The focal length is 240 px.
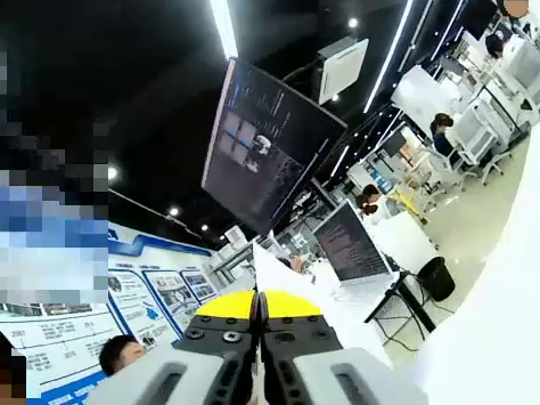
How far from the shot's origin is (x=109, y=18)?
3.363 feet

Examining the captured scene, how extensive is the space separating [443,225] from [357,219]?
2.97 meters

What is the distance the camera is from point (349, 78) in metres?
3.23

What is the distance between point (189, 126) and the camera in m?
2.52

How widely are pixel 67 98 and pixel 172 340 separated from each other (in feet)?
7.76

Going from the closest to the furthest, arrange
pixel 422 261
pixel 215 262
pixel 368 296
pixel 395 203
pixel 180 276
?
1. pixel 368 296
2. pixel 422 261
3. pixel 395 203
4. pixel 180 276
5. pixel 215 262

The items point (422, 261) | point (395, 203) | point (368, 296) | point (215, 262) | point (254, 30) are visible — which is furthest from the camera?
point (215, 262)

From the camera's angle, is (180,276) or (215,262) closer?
(180,276)

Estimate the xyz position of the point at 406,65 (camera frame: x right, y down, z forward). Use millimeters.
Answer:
(3629, -3450, 4764)

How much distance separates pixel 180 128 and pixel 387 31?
3858 mm

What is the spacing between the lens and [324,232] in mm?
813

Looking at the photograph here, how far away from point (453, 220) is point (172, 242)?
4171mm

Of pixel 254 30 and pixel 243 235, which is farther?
pixel 243 235

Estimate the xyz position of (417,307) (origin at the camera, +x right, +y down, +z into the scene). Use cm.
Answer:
(51.4, 37.4, 66.3)

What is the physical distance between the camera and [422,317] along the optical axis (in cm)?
65.9

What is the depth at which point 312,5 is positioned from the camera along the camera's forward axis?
1.98m

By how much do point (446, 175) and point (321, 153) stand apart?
4.00 metres

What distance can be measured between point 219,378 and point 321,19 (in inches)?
126.82

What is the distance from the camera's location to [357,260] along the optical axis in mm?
677

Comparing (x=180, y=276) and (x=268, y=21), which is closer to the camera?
(x=268, y=21)

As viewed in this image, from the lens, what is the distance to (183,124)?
2455mm

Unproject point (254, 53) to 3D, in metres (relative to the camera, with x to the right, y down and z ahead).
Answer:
(-0.149, -1.593, 2.210)

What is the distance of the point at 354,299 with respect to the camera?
25.04 inches
